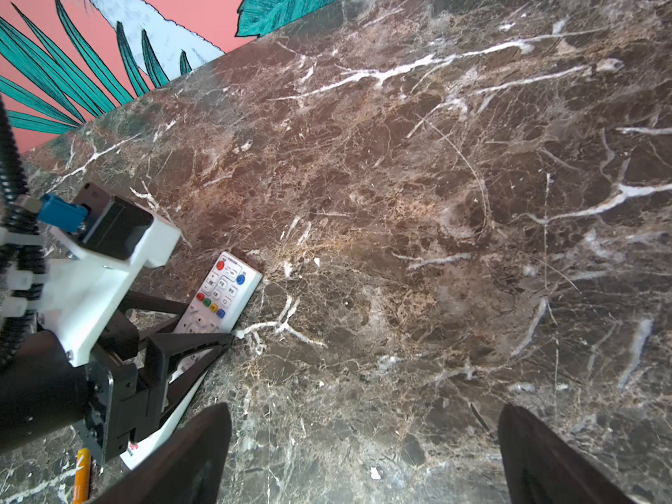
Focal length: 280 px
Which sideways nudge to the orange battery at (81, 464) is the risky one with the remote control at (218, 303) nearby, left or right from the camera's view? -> right
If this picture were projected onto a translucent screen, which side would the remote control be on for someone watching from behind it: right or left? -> right
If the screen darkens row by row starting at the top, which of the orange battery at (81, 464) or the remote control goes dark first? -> the remote control
